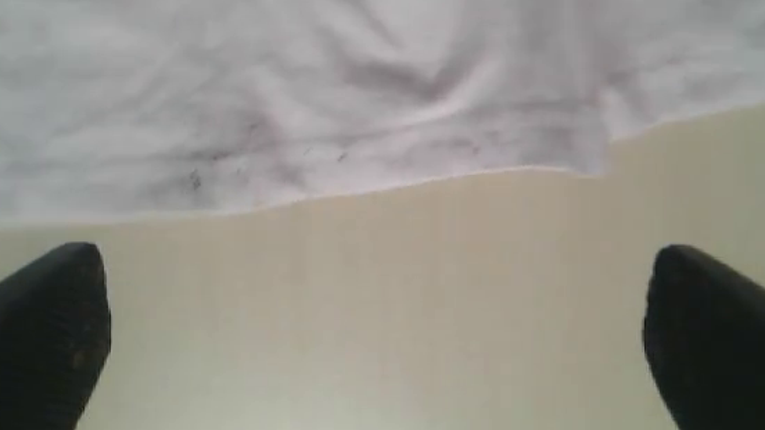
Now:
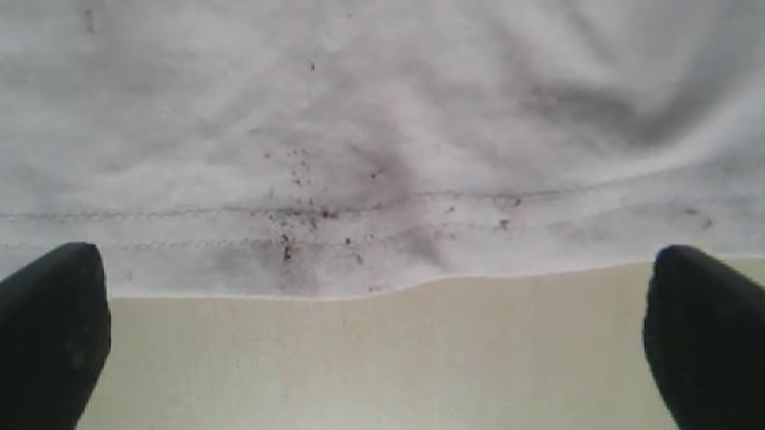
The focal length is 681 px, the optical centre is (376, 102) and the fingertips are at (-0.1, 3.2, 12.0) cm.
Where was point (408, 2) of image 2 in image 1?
[259, 14]
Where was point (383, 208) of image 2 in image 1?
[259, 150]
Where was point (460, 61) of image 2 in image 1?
[299, 51]
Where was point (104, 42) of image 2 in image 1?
[47, 48]
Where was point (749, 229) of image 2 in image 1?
[500, 152]
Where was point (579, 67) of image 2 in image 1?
[379, 52]
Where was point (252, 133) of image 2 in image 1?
[162, 105]
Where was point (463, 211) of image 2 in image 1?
[316, 150]
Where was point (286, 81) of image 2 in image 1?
[182, 69]
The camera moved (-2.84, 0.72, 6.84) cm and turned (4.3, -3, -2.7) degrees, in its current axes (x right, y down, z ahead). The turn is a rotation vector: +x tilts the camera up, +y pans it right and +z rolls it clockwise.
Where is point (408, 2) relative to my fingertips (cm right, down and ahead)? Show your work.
Same point in image 1: (259, 14)
Lens distortion: small
With the camera's turn undone = (259, 14) rotated by (-4.3, 3, 2.7) degrees = (299, 62)
Shift in x = 299 - 408 = -109 px
Pixels from centre = 299 - 376 = -77 px
Depth = (focal length * move right - pixels from centre * move ahead) / shift = (681 * (-2.84) - (-77) * 6.84) / (-109) = (-1934.04 - (-526.68)) / (-109) = -1407.36 / (-109) = 12.9 cm
Right of the camera = (x - centre x) * depth / focal length = (408 - 376) * 12.9 / 681 = 0.6 cm
Down from the camera = (y - centre y) * depth / focal length = (2 - 102) * 12.9 / 681 = -1.9 cm
From the fingertips = (right, down, depth) - fingertips = (0.6, -1.9, 12.9) - (-0.1, 3.2, 12.0) = (0.7, -5.1, 0.9) cm
Between the fingers? no
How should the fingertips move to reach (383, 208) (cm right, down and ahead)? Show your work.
Same point in image 1: (259, 150)
Lens distortion: small
With the camera's turn undone = (259, 150) rotated by (-4.3, 3, 2.7) degrees = (291, 196)
Shift in x = 291 - 383 = -92 px
Pixels from centre = 291 - 376 = -85 px
Depth = (focal length * move right - pixels from centre * move ahead) / shift = (681 * (-2.84) - (-85) * 6.84) / (-92) = (-1934.04 - (-581.4)) / (-92) = -1352.64 / (-92) = 14.7 cm
Right of the camera = (x - centre x) * depth / focal length = (383 - 376) * 14.7 / 681 = 0.2 cm
Down from the camera = (y - centre y) * depth / focal length = (208 - 102) * 14.7 / 681 = 2.3 cm
From the fingertips = (right, down, depth) - fingertips = (0.2, 2.3, 14.7) - (-0.1, 3.2, 12.0) = (0.3, -0.9, 2.7) cm
Between the fingers? no
